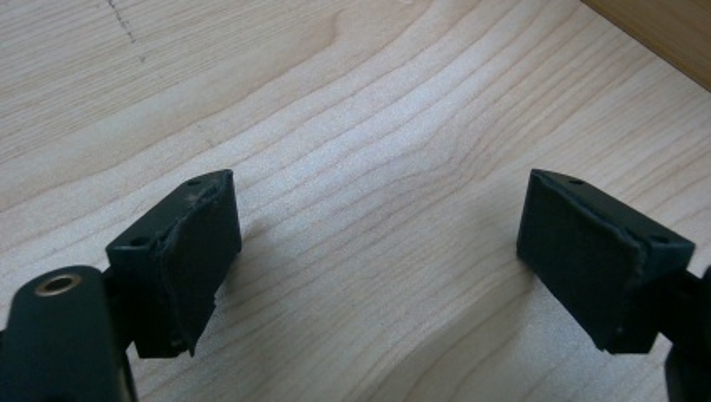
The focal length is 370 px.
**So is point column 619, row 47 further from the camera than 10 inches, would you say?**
No

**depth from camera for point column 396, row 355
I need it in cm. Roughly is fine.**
9 centimeters

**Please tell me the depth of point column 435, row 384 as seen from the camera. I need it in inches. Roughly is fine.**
3 inches

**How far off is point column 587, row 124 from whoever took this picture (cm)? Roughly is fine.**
12 centimeters

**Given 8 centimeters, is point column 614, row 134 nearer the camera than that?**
No

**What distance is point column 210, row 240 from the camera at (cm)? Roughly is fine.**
8 centimeters

